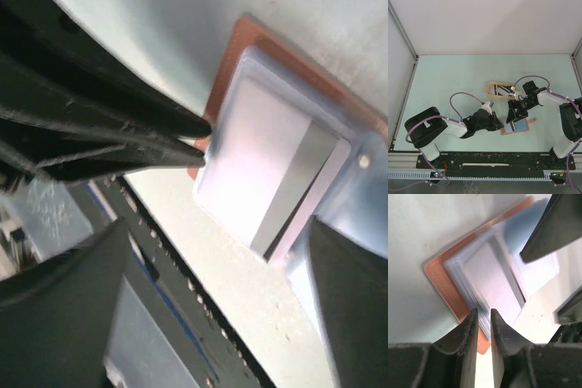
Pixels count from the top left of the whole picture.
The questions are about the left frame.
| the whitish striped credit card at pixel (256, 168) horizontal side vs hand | right |
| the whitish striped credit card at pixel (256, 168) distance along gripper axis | 0.03 meters |
